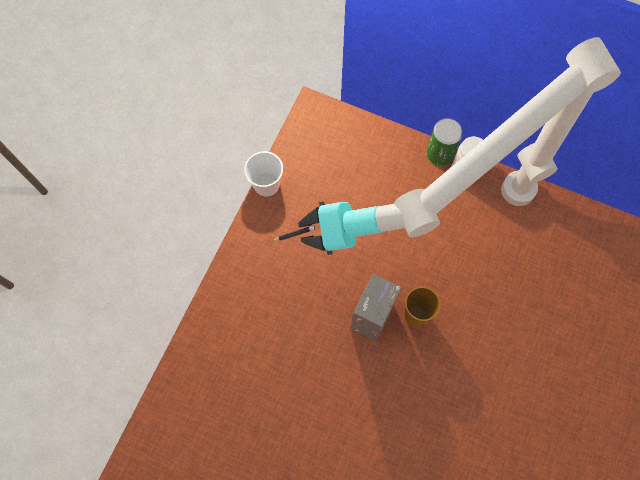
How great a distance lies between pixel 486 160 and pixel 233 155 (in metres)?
1.663

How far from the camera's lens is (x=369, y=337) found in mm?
1526

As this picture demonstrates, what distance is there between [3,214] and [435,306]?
1.864m

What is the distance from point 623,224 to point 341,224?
29.75 inches

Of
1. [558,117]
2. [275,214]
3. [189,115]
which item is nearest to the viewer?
[558,117]

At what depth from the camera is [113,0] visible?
2940 mm

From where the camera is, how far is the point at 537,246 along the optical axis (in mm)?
1605

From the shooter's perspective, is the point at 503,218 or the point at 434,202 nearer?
the point at 434,202

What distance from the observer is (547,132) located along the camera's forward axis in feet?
4.392

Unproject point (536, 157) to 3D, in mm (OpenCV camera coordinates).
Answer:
(449, -171, 1437)

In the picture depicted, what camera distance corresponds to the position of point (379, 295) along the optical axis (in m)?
1.405

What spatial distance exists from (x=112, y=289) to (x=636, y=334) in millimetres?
1765

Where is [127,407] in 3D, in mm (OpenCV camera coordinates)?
(-665, 579, 2392)

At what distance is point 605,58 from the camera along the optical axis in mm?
1102

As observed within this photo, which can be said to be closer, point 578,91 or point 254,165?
point 578,91

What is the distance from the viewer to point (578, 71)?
111.8cm

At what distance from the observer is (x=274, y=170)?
1640 mm
